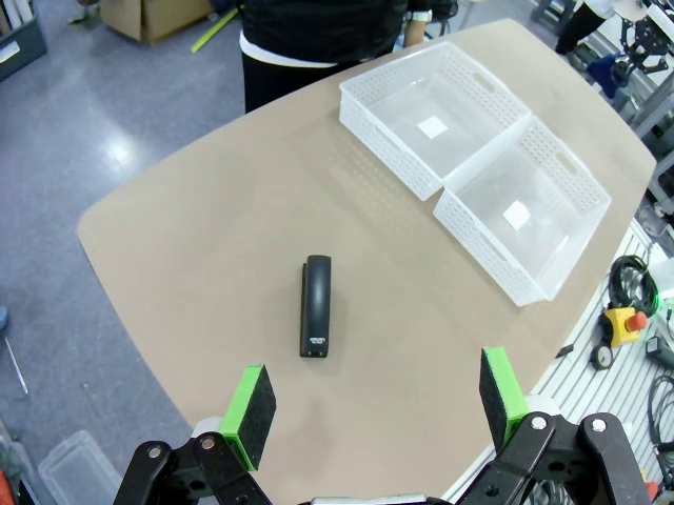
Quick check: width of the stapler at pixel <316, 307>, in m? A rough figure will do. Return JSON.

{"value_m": 0.03}

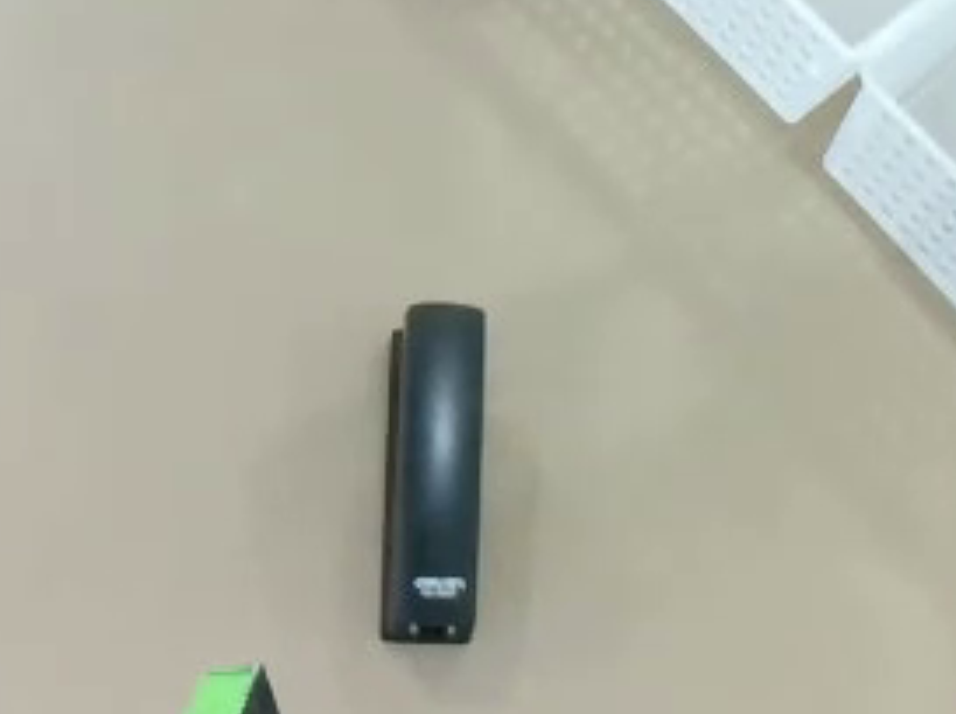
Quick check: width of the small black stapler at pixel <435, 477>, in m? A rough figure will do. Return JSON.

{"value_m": 0.03}

